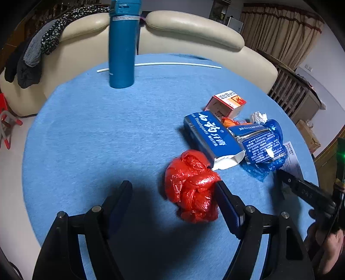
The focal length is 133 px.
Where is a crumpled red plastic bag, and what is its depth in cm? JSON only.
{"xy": [192, 189], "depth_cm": 11.4}
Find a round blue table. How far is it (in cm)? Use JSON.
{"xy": [97, 133], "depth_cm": 18.1}
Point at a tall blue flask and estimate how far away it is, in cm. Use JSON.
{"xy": [121, 43], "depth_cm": 18.4}
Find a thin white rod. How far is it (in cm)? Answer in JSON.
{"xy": [159, 63], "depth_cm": 42.3}
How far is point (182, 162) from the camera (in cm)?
13.3
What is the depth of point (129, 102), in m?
0.239
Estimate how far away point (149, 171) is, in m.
0.162
